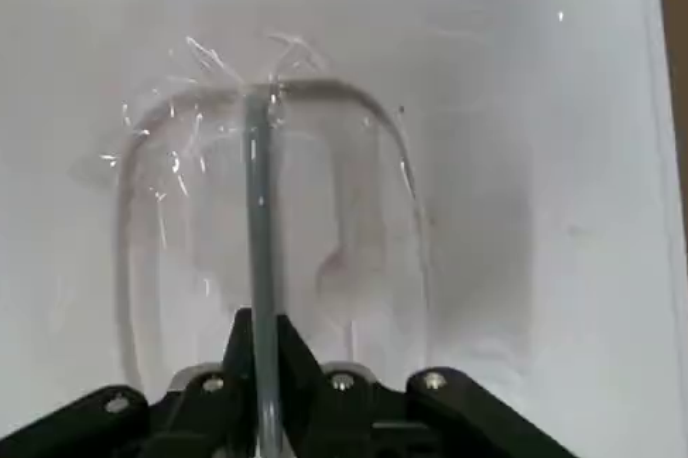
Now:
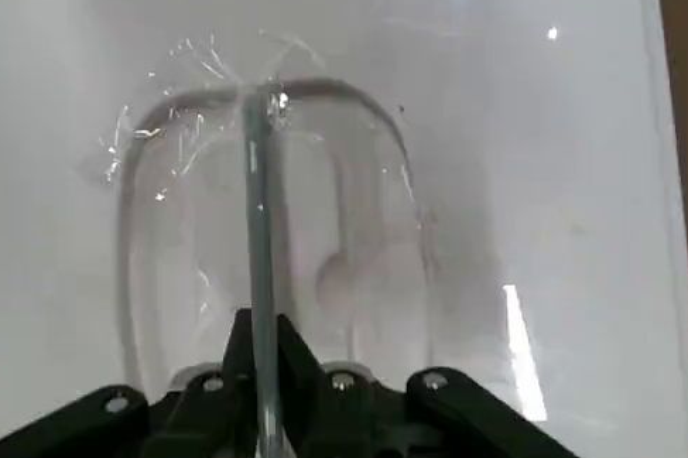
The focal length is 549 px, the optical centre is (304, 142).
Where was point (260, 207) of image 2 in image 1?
moved
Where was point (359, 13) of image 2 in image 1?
out of view
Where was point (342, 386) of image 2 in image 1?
on the gripper
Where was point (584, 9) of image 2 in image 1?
out of view
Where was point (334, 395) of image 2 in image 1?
on the gripper
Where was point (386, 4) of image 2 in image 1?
out of view
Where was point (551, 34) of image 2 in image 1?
out of view
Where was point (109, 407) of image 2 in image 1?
on the gripper
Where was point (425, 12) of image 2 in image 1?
out of view
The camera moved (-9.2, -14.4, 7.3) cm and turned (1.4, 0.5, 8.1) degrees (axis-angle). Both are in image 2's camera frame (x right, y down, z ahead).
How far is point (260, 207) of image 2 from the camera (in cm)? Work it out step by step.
In image 1: it moved, so can't triangulate
Estimated depth ~ 20.5 cm
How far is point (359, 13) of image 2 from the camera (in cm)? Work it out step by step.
In image 1: out of view, so can't triangulate
Estimated depth ~ 21.3 cm
